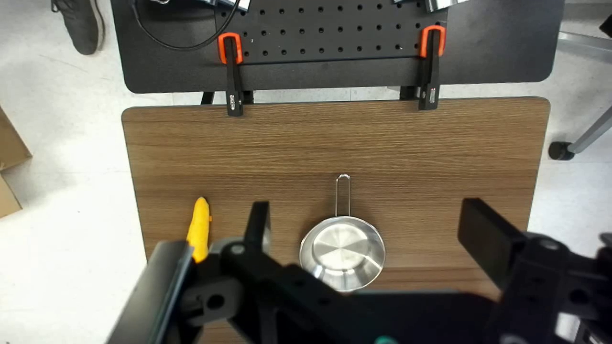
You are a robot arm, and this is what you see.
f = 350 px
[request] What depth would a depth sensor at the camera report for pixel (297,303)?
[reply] Depth: 8.4 centimeters.
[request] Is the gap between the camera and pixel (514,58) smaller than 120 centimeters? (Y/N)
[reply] Y
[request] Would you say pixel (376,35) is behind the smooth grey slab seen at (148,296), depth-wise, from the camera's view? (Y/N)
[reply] Y
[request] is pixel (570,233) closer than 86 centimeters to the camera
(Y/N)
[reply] N
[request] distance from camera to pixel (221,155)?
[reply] Somewhere near 52.8 centimeters.
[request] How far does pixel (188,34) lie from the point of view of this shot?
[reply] Approximately 46.0 centimeters.
